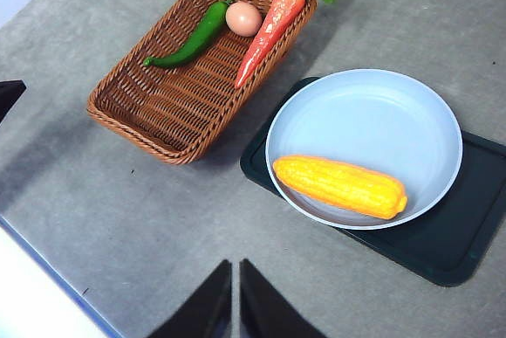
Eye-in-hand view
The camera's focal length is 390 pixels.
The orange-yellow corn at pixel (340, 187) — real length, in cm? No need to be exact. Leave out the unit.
14

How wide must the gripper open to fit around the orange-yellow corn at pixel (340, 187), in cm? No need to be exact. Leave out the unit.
4

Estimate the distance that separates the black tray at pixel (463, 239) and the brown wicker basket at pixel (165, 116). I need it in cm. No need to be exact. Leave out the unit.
38

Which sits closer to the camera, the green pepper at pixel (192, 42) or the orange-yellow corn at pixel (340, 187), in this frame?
orange-yellow corn

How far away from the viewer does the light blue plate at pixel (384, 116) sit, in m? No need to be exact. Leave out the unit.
0.46

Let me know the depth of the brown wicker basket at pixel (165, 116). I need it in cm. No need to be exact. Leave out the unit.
54

